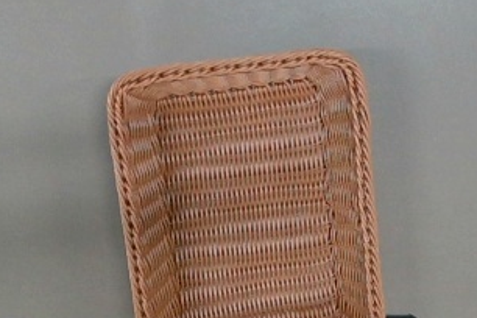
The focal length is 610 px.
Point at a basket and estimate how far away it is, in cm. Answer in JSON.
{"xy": [242, 167], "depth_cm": 63.3}
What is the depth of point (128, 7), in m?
0.615
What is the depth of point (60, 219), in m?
0.647
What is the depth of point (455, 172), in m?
0.633
